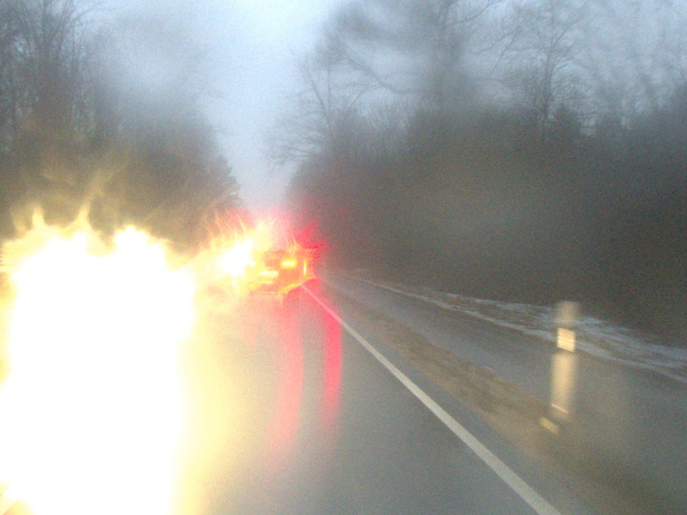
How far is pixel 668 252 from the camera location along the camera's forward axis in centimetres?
2080

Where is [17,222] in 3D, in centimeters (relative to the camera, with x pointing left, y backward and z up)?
(1659, -4631, 168)

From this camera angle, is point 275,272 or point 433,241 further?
point 433,241

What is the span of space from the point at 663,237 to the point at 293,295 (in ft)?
32.4

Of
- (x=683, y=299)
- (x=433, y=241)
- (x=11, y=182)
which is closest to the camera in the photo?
(x=683, y=299)

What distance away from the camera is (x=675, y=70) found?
21778 mm

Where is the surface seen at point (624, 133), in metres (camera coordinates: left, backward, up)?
(-8.01, -27.02, 3.39)

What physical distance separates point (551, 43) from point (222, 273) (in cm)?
1128

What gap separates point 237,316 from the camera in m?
25.8

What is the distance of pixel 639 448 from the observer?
7.92 m

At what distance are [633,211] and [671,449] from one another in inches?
649

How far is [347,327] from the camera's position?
19.3m

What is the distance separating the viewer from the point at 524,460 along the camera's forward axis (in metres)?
7.17

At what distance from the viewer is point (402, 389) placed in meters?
11.0

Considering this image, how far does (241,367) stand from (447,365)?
44.5 feet

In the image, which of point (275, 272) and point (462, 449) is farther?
point (275, 272)

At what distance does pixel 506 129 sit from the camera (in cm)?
6483

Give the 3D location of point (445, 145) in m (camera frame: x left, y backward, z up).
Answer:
(-4.99, -45.75, 5.21)

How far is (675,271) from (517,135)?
1829 inches

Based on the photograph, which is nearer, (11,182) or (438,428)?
(438,428)

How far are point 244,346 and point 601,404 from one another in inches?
707

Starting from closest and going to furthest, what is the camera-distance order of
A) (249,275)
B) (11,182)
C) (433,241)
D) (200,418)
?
(200,418) → (249,275) → (11,182) → (433,241)

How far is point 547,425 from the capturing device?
859 cm
